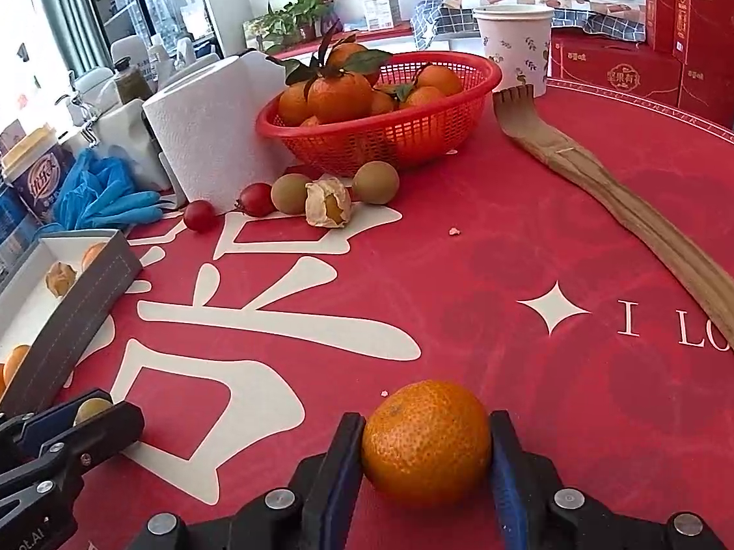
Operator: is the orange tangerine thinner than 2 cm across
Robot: no
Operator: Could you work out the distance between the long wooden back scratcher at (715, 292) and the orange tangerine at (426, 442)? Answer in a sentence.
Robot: That's roughly 13.7 cm.
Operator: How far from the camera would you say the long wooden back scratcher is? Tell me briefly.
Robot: Approximately 13.9 cm.
